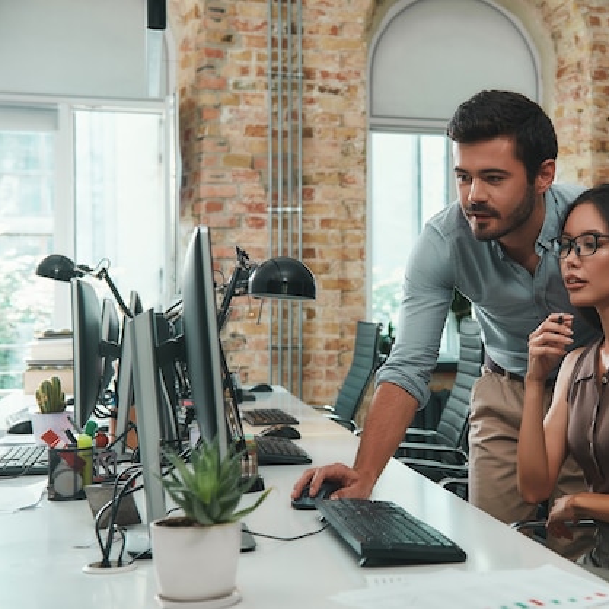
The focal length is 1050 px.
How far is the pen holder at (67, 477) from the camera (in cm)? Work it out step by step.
Opposite edges: (70, 448), (70, 500)
Physical span ~ 10.7 cm
Span in the image = 500 - 448 = 52 px
Distance from the camera = focal length * physical span / span in the image = 1050 * 10.7 / 52 = 216.1 cm
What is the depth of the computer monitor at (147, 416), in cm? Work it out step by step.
Opposite edges: (140, 313), (155, 521)
Physical span ~ 31.2 cm
Span in the image = sqrt((155 - 140)**2 + (521 - 313)**2) = 209 px
Distance from the camera = focal length * physical span / span in the image = 1050 * 31.2 / 209 = 156.7 cm
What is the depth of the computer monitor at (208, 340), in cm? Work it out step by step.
Opposite edges: (199, 225), (222, 455)
Physical span ~ 33.6 cm
Span in the image = sqrt((222 - 199)**2 + (455 - 225)**2) = 231 px
Distance from the camera = focal length * physical span / span in the image = 1050 * 33.6 / 231 = 152.7 cm
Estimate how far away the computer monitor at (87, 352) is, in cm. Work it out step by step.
Opposite edges: (79, 278), (82, 427)
Physical span ~ 35.6 cm
Span in the image = sqrt((82 - 79)**2 + (427 - 278)**2) = 149 px
Distance from the camera = focal length * physical span / span in the image = 1050 * 35.6 / 149 = 250.9 cm
